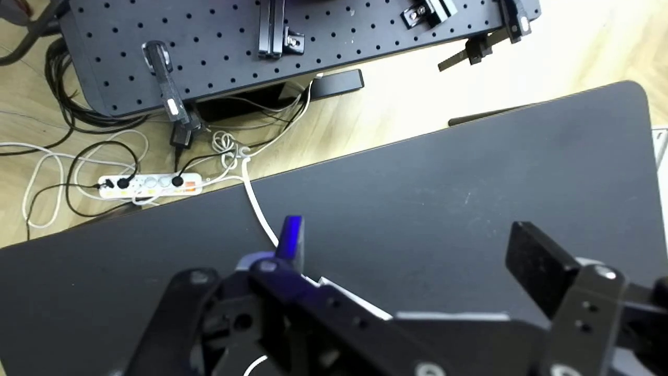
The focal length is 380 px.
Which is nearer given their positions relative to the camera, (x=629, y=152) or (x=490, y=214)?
(x=490, y=214)

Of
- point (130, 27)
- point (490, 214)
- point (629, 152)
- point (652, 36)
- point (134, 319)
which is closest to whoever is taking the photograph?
point (130, 27)

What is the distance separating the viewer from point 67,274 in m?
0.612

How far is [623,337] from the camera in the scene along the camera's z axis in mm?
114

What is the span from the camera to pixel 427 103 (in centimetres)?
160.6

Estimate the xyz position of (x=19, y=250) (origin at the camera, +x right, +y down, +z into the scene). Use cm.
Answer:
(-49.1, 9.3, 59.4)

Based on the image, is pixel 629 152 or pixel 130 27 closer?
pixel 130 27

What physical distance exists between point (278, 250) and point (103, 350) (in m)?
0.666

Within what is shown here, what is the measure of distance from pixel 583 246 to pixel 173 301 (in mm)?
925

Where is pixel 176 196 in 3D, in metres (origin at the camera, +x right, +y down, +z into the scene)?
(-0.537, 0.020, 1.290)

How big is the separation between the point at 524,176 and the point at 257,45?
56.9cm

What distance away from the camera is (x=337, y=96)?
4.998ft

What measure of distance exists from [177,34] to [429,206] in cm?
51.8

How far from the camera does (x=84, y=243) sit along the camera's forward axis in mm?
613

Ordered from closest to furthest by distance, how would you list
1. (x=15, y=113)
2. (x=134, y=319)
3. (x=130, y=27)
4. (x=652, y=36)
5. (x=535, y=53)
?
1. (x=130, y=27)
2. (x=134, y=319)
3. (x=15, y=113)
4. (x=535, y=53)
5. (x=652, y=36)

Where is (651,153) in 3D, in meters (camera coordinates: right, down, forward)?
(0.688, -0.080, 0.837)

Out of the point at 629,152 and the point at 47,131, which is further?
the point at 47,131

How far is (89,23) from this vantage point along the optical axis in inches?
21.31

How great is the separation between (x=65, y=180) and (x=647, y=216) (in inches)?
64.36

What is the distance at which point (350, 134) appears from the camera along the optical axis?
1.548 m

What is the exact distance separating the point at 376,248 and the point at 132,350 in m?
0.452

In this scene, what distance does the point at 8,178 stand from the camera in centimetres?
122.8

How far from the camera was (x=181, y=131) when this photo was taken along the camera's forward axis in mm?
1304
